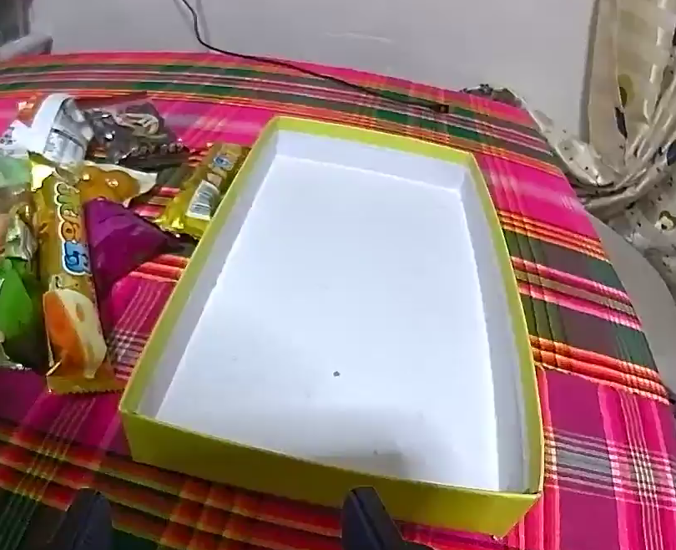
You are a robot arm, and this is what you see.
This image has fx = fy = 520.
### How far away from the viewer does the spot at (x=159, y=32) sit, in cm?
Estimated at 83.6 cm.

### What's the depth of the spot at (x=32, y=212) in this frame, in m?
It's about 0.211 m away.

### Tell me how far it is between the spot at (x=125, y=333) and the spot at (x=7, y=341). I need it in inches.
I'd say 2.6 in.

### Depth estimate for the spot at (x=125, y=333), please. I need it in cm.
I'd say 22.8 cm.

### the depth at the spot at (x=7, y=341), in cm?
Approximately 17.0 cm.

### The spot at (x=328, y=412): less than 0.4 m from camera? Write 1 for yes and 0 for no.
1

